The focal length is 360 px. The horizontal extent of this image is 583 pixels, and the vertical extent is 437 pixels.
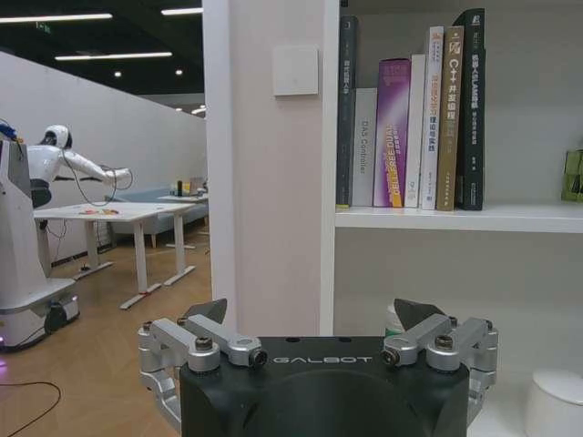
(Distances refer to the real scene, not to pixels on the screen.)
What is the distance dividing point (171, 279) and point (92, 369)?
1.523 meters

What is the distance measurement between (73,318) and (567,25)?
9.905ft

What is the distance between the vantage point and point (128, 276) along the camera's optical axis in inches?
141.32

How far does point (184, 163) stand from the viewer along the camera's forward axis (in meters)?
6.395

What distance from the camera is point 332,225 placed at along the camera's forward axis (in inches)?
18.02

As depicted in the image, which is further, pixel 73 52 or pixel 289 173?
pixel 73 52

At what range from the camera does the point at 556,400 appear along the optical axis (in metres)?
0.487

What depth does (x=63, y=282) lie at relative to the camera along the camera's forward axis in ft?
8.313

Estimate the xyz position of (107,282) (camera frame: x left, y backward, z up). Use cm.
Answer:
(176.9, -340.5, -57.3)

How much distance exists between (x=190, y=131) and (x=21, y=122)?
10.751 ft

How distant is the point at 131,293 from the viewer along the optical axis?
3.140 meters

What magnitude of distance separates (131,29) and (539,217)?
23.260 ft

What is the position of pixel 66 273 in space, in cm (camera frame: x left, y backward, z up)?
(231.4, -363.9, -52.0)

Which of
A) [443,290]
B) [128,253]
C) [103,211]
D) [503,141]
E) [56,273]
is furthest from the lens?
[128,253]

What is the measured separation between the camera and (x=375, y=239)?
0.692m

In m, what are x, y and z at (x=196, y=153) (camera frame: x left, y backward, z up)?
(1.839, -6.812, 1.327)

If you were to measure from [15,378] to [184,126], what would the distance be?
5.168 m

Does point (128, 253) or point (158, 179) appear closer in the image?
point (128, 253)

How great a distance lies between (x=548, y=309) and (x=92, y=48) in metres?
6.993

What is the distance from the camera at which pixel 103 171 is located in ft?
8.345

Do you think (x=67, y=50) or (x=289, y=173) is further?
(x=67, y=50)

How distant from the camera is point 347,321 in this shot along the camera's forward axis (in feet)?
2.384

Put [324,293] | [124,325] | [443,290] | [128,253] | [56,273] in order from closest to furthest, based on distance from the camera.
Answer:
[324,293], [443,290], [124,325], [56,273], [128,253]
